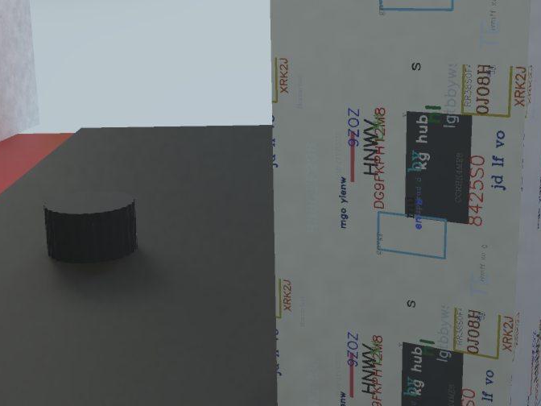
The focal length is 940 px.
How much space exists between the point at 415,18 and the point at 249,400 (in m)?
0.149

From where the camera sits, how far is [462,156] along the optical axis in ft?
0.793

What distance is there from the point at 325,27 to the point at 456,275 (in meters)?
0.074

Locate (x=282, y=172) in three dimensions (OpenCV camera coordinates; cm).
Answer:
(0.4, -0.9, 26.8)

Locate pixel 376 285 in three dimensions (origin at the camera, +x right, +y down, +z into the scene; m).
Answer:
(0.029, 0.023, 0.262)

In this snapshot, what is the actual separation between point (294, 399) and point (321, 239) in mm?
52

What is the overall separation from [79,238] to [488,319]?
0.265m

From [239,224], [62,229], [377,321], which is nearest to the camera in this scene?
[377,321]

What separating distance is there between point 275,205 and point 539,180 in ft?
0.239

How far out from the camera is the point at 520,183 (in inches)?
9.30

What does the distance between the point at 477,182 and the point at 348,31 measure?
5.2 centimetres

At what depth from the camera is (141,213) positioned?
556mm

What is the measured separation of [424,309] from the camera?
0.257 m

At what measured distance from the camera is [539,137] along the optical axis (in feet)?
0.816

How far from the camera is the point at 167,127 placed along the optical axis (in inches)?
32.45

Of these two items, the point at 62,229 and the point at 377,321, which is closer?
the point at 377,321

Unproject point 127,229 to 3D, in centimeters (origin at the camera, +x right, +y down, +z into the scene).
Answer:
(-7.2, 1.3, 47.7)

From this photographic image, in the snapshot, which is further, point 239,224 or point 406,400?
point 239,224

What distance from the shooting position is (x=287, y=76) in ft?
0.852

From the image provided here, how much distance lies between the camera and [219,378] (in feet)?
1.119

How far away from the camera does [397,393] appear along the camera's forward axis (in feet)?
0.877

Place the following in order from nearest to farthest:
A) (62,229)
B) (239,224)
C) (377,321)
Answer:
(377,321)
(62,229)
(239,224)
